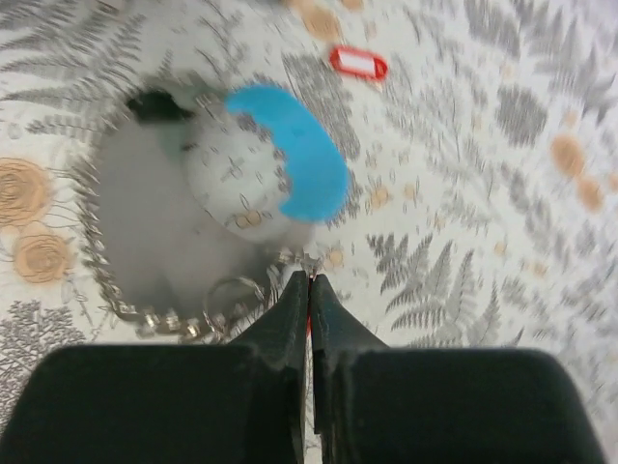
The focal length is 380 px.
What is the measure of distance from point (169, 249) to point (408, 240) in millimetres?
163

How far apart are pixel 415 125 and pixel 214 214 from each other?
17.1 centimetres

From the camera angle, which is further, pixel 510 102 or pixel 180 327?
pixel 510 102

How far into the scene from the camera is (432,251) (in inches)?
10.96

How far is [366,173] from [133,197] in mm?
156

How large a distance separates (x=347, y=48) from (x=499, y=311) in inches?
9.13

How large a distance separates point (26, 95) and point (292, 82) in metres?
0.16

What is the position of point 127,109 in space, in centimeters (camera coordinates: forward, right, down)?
(23.3, -11.5, -7.9)

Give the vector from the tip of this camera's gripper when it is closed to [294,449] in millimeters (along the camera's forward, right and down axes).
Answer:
(-74, -3, 24)

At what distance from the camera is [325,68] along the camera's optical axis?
282 mm

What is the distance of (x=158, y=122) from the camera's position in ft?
0.78

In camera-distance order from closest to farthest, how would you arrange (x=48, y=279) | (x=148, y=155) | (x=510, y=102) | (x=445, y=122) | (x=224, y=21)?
(x=48, y=279), (x=148, y=155), (x=224, y=21), (x=445, y=122), (x=510, y=102)

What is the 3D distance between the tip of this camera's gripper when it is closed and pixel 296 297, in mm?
35

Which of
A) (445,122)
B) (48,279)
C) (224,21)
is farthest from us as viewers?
(445,122)

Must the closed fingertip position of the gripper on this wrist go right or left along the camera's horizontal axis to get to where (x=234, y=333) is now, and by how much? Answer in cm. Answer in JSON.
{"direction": "left", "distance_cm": 4.6}

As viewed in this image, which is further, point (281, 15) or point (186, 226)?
point (281, 15)

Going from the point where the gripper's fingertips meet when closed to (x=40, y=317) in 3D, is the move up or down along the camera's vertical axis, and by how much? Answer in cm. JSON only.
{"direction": "down", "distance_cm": 2.4}

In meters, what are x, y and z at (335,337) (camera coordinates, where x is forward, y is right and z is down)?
(0.085, 0.005, 0.023)

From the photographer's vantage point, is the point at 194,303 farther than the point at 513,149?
No

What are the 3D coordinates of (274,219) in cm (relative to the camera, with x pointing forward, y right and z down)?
(24.7, -2.5, -1.1)

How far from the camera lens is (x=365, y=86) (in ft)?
0.95

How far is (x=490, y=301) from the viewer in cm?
28.5

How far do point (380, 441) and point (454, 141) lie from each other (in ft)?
1.02

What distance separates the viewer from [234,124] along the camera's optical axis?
252 mm

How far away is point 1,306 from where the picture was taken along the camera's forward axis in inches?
7.61

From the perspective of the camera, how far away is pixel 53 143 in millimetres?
216

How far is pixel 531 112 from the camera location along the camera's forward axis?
0.34 metres
